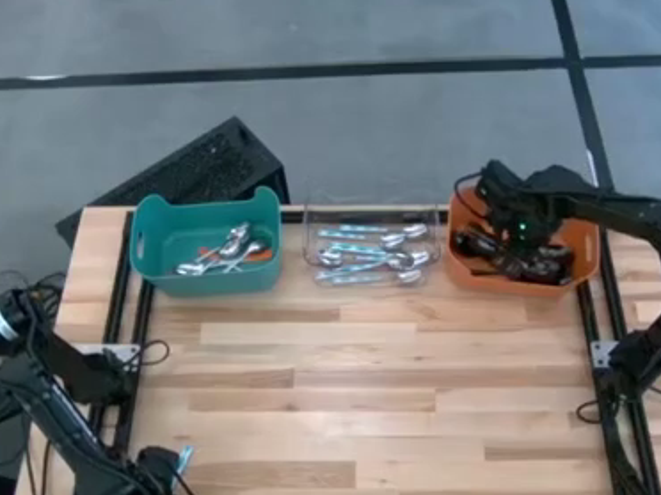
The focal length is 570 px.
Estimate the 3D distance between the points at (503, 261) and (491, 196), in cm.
13.3
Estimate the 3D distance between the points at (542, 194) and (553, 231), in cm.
8.4
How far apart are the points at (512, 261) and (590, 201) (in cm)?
23.3
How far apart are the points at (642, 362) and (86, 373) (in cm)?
86.2
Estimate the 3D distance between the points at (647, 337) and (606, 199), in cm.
23.5
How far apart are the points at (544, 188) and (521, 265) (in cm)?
20.0
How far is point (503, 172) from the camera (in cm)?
89.8
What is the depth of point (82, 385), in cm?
88.0
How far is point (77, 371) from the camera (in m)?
0.843
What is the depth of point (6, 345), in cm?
67.5
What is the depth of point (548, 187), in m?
0.810
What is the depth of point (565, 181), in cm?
80.9
